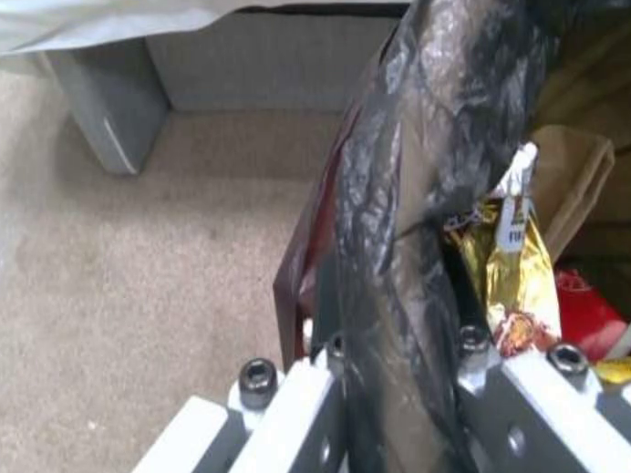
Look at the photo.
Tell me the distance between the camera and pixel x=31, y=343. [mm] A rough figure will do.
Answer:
About 553 mm from the camera.
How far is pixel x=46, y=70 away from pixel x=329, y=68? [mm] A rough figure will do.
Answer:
roughly 410 mm
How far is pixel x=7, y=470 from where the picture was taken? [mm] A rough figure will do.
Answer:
That's 489 mm.
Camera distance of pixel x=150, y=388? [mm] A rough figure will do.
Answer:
Roughly 514 mm from the viewpoint.
